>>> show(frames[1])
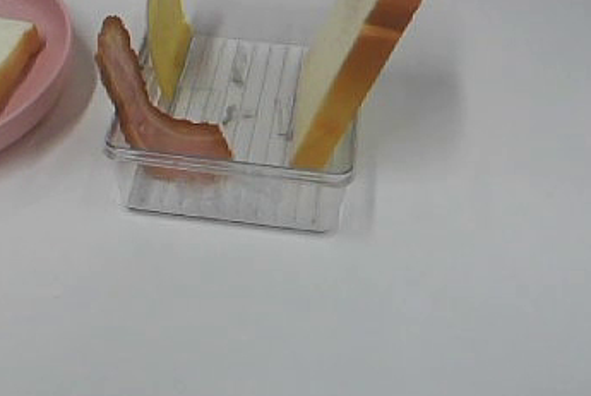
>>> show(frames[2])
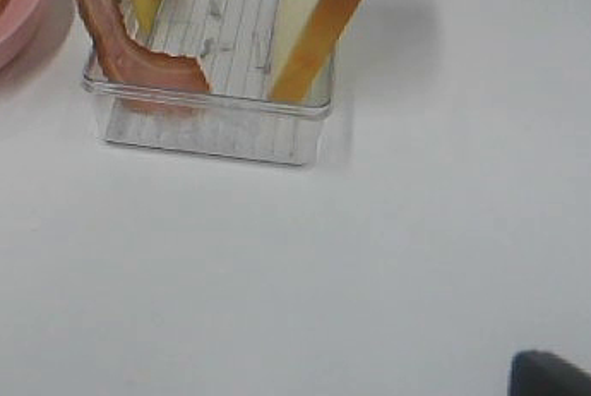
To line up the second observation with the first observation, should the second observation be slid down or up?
down

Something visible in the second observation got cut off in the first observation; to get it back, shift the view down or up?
down

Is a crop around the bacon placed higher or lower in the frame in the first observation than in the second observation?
lower

